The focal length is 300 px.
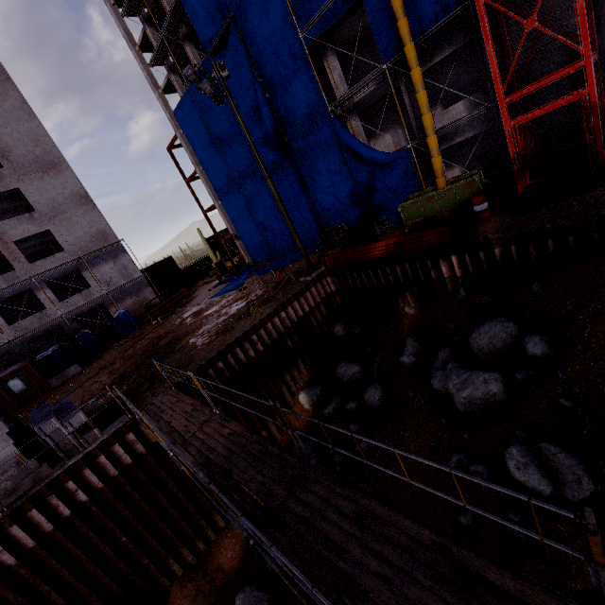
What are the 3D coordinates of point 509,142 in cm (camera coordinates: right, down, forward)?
(818, -634, 1198)

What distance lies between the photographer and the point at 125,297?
31.7m

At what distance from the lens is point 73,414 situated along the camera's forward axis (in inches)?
412

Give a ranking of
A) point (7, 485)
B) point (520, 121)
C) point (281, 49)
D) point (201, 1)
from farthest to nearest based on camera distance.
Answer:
1. point (201, 1)
2. point (281, 49)
3. point (520, 121)
4. point (7, 485)

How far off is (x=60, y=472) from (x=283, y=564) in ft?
33.4

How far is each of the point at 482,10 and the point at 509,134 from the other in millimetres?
4524

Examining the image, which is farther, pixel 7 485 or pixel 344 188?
pixel 344 188

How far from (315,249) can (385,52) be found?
1264 cm

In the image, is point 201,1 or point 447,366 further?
point 201,1

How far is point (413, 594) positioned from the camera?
10.5 feet

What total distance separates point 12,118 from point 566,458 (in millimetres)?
42245

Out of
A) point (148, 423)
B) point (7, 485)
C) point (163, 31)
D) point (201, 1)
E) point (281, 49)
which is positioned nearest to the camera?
point (148, 423)

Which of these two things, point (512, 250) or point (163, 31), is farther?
point (163, 31)

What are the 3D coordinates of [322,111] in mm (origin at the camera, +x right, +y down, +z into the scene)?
(1249, -11766, 18594)

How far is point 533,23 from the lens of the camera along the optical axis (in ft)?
35.1

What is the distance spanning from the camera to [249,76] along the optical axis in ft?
67.1

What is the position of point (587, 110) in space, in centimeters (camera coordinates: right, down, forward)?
(1017, -687, 1080)

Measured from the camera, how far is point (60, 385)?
21922mm

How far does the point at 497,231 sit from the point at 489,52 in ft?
23.3

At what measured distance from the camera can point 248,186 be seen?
26.8 meters

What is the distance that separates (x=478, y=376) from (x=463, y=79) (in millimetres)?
18819

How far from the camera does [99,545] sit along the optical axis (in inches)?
393

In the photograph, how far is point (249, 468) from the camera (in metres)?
5.93
